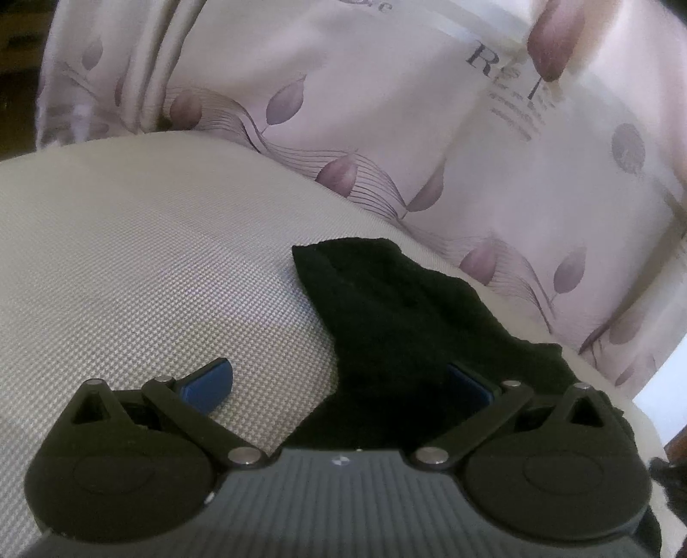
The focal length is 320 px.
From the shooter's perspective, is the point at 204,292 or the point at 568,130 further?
the point at 568,130

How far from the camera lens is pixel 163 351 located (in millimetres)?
146

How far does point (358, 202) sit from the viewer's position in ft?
1.54

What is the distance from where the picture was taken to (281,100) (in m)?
0.43

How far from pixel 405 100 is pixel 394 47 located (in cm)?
8.3

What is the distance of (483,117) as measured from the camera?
337mm

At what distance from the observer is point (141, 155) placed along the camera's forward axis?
291 mm

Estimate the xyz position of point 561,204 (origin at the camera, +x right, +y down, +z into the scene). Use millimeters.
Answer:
(319, -115, 379)

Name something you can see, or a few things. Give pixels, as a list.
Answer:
- black cloth (399, 316)

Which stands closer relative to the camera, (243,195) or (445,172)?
(243,195)

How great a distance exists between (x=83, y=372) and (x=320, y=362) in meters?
0.14

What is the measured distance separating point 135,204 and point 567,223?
538 millimetres

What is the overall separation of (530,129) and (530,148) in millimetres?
29

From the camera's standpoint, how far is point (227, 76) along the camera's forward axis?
390 mm

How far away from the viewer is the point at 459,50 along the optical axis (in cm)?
33.0

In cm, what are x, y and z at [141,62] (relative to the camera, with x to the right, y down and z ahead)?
(-33.2, -36.3, 35.0)

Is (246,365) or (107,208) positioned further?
(107,208)

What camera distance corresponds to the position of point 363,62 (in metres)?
0.37
